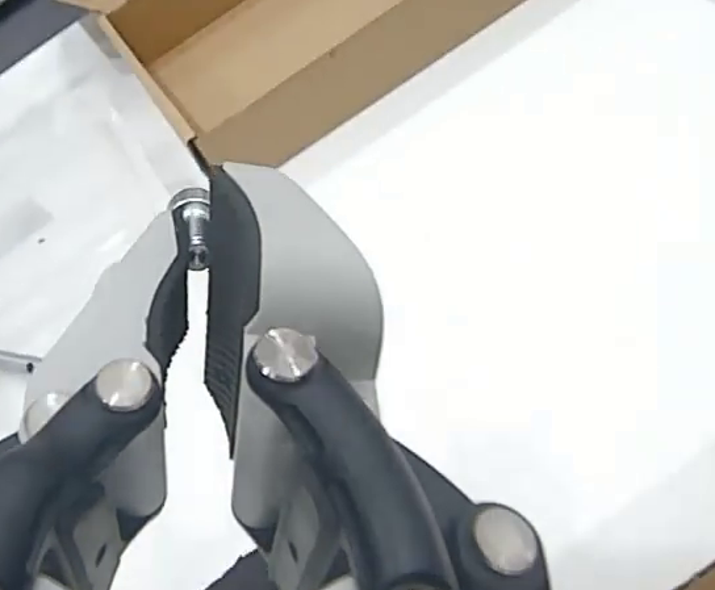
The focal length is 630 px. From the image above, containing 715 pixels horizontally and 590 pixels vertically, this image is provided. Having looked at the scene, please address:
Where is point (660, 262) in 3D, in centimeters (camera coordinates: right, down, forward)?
(14.7, -1.6, 34.9)

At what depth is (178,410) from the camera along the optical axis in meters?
0.372

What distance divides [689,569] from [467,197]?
0.198 meters

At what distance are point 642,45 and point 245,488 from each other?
40.9 cm

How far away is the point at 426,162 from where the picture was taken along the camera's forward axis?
0.409 meters

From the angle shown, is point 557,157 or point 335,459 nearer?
point 335,459

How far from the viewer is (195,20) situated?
20.96 inches

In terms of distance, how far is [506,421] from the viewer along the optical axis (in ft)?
1.083

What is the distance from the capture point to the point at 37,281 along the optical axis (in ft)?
1.438

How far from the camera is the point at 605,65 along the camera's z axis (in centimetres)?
41.1

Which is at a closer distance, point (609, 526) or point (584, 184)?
point (609, 526)

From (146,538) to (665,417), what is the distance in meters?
0.254

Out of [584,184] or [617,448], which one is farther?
[584,184]

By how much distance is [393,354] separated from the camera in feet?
1.168

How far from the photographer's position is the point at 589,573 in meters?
0.296

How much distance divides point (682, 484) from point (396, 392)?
0.123 m

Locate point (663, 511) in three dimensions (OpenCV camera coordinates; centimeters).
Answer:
(12.0, 8.6, 30.0)

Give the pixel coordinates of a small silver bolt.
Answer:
(188, 212)
